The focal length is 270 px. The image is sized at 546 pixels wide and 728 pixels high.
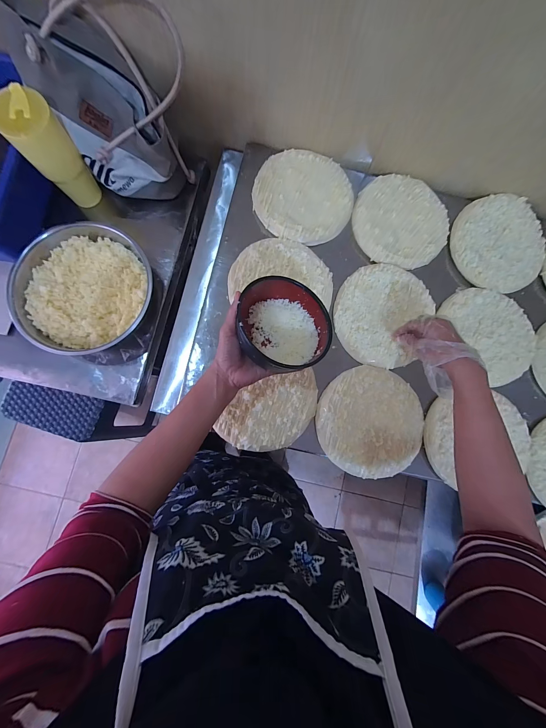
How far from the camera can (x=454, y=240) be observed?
56.7 centimetres

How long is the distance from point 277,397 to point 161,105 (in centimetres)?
55.4

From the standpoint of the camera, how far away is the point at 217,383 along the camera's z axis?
1.264 feet

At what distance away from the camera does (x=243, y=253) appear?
523mm

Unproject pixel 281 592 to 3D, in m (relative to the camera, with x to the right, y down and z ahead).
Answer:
(0.006, 0.165, 0.193)

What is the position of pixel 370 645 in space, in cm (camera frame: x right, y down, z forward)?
(7.1, 20.5, 19.5)

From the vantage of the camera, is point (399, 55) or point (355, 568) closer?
point (355, 568)

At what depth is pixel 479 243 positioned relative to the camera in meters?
0.559

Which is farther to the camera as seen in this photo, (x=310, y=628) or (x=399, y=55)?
(x=399, y=55)

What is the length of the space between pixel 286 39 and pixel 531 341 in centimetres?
67.8

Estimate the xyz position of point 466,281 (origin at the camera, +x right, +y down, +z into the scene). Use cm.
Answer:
(41.2, -17.5, 57.0)

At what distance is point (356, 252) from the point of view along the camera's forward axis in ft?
1.864

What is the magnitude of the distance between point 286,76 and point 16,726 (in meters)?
0.746

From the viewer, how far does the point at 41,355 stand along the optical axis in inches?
22.26

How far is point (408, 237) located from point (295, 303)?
1.039ft

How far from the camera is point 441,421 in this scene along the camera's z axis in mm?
504

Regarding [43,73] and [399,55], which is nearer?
[399,55]

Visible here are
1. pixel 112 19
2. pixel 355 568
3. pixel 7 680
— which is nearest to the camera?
pixel 7 680

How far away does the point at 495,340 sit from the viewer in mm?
531

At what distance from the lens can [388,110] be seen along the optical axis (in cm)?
47.1

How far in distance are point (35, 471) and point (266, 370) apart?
54.75 inches

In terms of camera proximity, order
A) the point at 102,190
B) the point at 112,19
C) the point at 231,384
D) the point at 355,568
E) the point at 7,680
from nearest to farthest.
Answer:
the point at 7,680 → the point at 355,568 → the point at 231,384 → the point at 112,19 → the point at 102,190

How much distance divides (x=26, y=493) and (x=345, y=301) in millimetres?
1574
